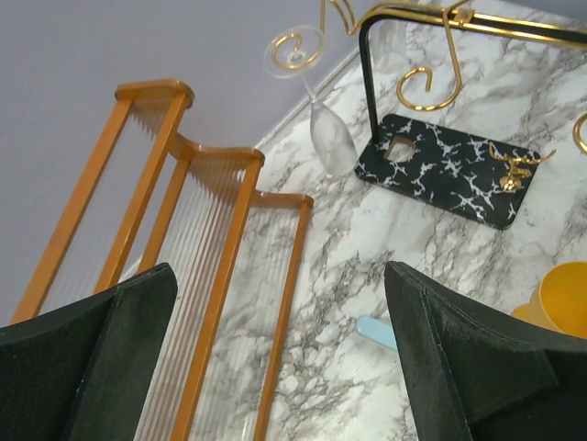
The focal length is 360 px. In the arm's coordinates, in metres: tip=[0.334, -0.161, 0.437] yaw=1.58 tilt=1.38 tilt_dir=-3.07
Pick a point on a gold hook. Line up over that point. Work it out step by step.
Gold hook: at (463, 16)
Going straight down, the gripper lands at: (377, 376)
Error right in the image ≈ 0.149 m
Error up in the image ≈ 0.302 m
Image right, in the arm's axes = (cos(yaw), sin(yaw)) = (cos(1.58), sin(1.58)) = (-0.009, 1.000)
Image up, in the arm's axes = (-sin(yaw), cos(yaw)) = (-1.000, -0.009)
Move = error right × image right + error up × image up = 0.149 × (-0.009, 1.000) + 0.302 × (-1.000, -0.009) = (-0.303, 0.146) m
New position = tip + move = (0.334, -0.161) + (-0.303, 0.146) = (0.031, -0.015) m
Distance to move = √((-0.303)² + 0.146²) = 0.336 m
Lined up before moving (within 0.02 m)? 0.336 ≥ 0.02, so no
